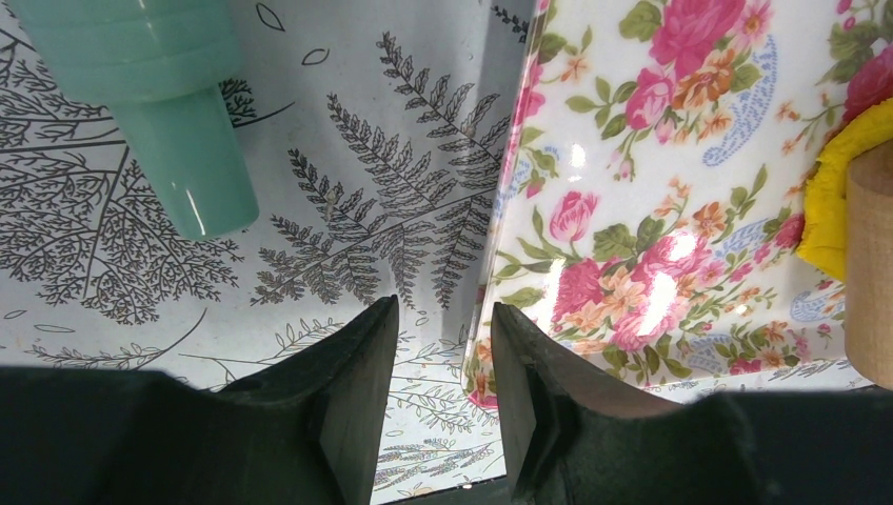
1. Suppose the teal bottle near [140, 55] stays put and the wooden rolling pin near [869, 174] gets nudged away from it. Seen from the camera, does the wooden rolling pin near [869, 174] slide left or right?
right
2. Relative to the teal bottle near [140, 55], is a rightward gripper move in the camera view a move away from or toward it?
away from
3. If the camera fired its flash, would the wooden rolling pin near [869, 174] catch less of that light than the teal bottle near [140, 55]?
yes
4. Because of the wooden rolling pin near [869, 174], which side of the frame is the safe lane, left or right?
left
